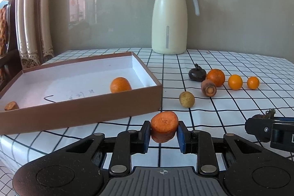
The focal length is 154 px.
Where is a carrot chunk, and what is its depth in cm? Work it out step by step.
Pixel: (164, 126)
Endpoints: (164, 111), (165, 142)
Apparent size = √((165 − 164)² + (142 − 111)²) = 31 px
Actual size ≈ 3.0 cm
Depth = focal length × actual size / apparent size = 154 × 3.0 / 31 = 14.9 cm
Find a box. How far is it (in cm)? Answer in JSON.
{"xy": [82, 110], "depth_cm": 19.5}
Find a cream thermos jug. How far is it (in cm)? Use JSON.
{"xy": [169, 28], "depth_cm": 49.5}
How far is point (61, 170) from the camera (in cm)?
5.0
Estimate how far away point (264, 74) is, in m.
0.416
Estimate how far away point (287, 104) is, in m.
0.264
